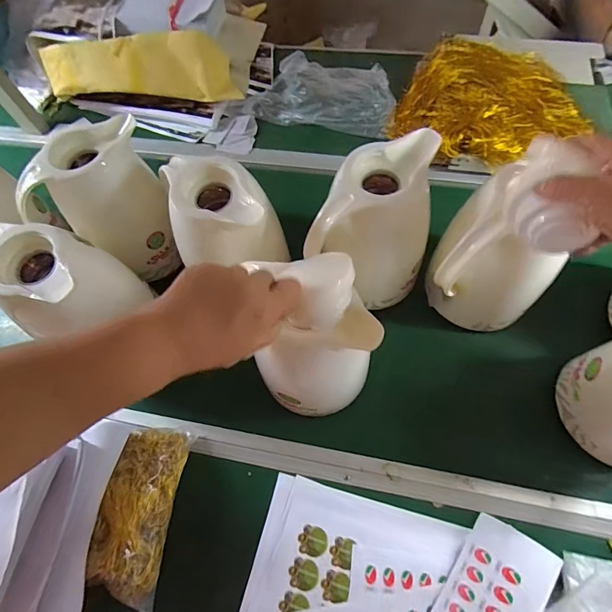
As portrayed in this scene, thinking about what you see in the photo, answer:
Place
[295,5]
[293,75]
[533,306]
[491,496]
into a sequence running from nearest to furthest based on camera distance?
[491,496] → [533,306] → [293,75] → [295,5]

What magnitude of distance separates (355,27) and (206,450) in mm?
2376

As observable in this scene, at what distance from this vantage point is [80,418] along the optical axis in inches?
10.54

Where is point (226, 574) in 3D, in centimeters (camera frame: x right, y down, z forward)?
(-10.3, 35.0, 50.6)

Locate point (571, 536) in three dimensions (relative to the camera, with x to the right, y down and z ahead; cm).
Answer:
(33.7, 29.3, 49.4)

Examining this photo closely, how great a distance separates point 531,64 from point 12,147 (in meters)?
1.32

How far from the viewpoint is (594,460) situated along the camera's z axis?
1.674 feet

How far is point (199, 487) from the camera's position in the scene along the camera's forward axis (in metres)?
0.54

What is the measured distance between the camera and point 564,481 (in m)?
0.52

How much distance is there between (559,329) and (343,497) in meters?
0.39

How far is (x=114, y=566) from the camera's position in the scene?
0.45 m

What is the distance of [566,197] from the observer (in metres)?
0.32

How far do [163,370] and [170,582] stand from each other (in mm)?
379

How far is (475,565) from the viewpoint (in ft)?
1.52

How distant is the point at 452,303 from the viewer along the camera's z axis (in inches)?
22.77

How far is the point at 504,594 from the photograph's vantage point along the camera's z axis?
0.44 meters

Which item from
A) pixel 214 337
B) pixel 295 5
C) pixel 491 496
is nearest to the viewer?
pixel 214 337

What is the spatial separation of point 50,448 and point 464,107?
0.80m

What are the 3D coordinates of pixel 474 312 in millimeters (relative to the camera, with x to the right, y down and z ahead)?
(247, 10, 571)

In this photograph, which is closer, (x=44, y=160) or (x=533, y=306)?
(x=44, y=160)

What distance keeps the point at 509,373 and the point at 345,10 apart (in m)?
2.22

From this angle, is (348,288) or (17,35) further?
(17,35)

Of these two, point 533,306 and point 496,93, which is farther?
point 496,93
